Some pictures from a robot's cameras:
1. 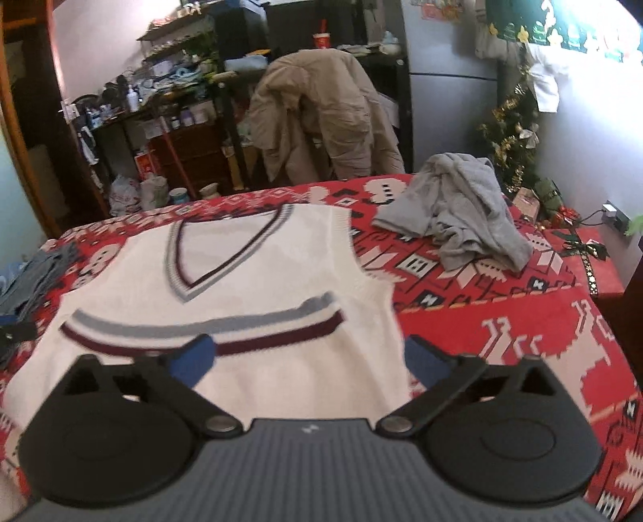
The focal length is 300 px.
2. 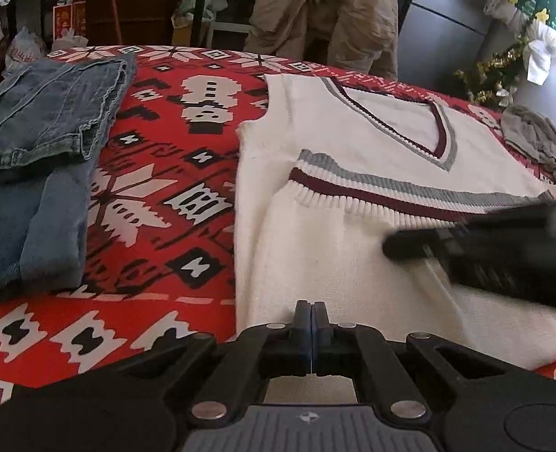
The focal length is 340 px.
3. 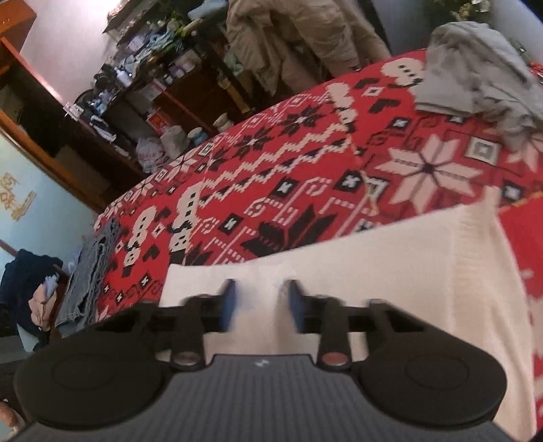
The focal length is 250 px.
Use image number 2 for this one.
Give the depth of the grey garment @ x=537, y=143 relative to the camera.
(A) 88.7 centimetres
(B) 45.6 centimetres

(B)

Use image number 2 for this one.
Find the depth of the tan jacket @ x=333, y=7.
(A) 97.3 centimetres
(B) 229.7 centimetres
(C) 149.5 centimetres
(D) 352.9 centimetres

(A)

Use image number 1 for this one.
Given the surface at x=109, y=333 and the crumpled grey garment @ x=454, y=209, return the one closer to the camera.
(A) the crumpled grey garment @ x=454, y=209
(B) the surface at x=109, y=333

(B)

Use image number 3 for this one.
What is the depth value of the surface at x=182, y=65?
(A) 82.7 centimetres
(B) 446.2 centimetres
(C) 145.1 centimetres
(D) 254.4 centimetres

(C)

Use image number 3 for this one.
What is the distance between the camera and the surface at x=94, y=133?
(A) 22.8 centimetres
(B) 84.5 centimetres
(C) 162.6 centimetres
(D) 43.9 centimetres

(C)

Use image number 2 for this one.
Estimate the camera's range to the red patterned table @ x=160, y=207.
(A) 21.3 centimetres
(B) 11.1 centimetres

(A)

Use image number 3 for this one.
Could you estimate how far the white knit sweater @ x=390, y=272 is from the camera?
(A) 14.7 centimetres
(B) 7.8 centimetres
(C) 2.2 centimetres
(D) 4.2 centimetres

(A)

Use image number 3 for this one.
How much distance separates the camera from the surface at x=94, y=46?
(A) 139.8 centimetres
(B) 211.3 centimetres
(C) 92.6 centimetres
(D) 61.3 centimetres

(A)

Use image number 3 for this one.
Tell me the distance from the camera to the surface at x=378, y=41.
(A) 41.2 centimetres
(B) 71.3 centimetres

(B)

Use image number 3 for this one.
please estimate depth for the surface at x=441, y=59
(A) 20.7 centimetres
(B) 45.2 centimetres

(A)

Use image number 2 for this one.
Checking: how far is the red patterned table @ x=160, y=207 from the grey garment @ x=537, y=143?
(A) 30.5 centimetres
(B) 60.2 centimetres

(B)

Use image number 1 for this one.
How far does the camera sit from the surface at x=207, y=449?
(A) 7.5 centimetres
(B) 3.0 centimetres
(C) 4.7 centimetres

(C)

